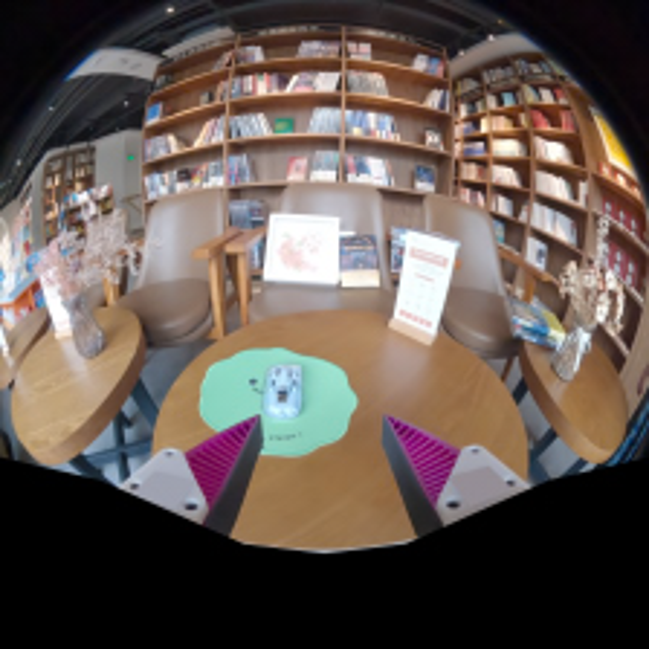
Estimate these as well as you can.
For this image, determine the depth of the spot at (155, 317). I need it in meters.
0.74 meters

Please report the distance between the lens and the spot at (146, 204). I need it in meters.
1.72 meters

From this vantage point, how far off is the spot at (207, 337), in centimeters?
92 centimeters

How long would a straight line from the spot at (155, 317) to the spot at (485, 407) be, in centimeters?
97 centimeters

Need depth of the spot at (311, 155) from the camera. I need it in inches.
71 inches

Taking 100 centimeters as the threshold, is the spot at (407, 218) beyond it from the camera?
yep

